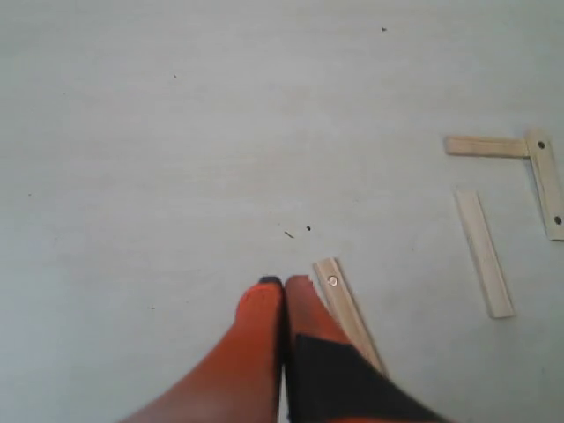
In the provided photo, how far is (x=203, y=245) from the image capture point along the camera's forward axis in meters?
0.333

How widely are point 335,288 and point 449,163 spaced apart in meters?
0.168

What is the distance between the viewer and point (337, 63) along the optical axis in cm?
42.7

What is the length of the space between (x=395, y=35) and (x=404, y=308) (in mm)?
281

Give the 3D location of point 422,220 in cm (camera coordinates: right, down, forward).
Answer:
(12.3, 2.5, 37.6)

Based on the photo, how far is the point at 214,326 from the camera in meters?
0.312

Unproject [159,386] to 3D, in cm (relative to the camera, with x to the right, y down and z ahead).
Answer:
(-8.1, 13.0, 29.2)

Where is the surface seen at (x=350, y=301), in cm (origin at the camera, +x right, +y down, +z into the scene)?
(5.4, 8.5, 33.4)

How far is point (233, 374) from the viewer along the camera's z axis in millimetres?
71

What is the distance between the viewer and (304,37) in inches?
17.03

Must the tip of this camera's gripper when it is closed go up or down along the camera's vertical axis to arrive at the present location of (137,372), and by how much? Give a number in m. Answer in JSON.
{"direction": "down", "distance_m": 0.089}

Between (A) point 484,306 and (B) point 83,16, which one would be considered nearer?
(A) point 484,306

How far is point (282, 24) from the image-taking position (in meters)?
0.434

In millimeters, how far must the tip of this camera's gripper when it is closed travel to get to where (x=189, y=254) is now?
221

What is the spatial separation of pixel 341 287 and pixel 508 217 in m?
0.175

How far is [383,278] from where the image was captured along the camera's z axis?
1.149 feet

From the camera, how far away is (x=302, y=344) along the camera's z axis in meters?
0.083

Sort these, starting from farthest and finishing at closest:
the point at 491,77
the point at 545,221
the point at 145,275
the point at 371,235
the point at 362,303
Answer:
the point at 491,77, the point at 545,221, the point at 371,235, the point at 362,303, the point at 145,275

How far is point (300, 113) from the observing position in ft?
1.300

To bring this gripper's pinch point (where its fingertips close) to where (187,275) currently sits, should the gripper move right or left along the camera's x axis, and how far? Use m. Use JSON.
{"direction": "left", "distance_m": 0.071}

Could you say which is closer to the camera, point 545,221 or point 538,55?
point 545,221

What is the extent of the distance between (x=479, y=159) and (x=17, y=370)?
0.407 meters

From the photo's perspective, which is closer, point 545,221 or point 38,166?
point 38,166

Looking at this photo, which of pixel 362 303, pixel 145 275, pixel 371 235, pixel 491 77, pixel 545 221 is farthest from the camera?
pixel 491 77

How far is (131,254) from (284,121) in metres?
0.172

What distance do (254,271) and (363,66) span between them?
23.4 centimetres

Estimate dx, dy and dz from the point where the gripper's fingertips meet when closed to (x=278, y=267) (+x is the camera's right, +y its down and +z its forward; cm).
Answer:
(-0.4, 2.7, 21.8)
